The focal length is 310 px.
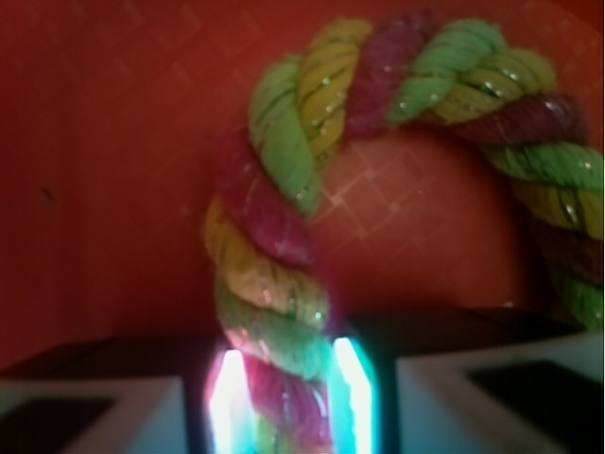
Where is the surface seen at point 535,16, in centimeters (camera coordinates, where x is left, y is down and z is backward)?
(-5.0, -4.3, -5.5)

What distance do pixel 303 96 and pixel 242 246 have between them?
23mm

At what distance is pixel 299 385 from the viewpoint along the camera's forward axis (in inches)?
1.92

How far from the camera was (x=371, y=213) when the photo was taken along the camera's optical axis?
0.187 ft

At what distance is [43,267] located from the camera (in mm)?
57

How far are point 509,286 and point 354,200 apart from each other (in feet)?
0.118

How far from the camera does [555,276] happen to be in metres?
0.052

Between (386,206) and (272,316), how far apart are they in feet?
0.093

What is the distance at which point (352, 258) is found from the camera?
0.189 ft

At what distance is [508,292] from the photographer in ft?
0.195

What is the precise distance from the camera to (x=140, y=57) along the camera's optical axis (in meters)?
0.053

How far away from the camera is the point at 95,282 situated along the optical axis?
5.7cm

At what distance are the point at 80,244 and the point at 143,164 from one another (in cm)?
1.9

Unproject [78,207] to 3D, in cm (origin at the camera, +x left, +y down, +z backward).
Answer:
(3.9, -0.4, -5.6)

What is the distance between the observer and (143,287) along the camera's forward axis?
0.058 m

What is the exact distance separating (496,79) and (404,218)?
0.026 metres

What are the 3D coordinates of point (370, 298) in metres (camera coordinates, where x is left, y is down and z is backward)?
(-0.016, 0.013, -0.058)

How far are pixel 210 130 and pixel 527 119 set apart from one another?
51 millimetres
